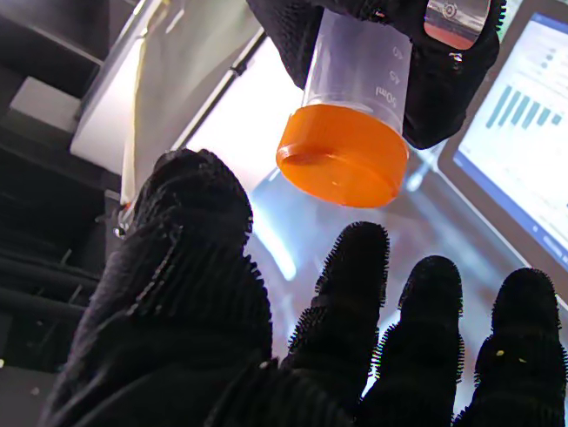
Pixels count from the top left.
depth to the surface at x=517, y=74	77.3 cm
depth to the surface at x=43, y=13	423.1 cm
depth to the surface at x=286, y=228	108.5 cm
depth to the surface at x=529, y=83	74.6 cm
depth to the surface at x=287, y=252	105.5 cm
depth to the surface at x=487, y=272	67.6 cm
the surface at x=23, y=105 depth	372.5 cm
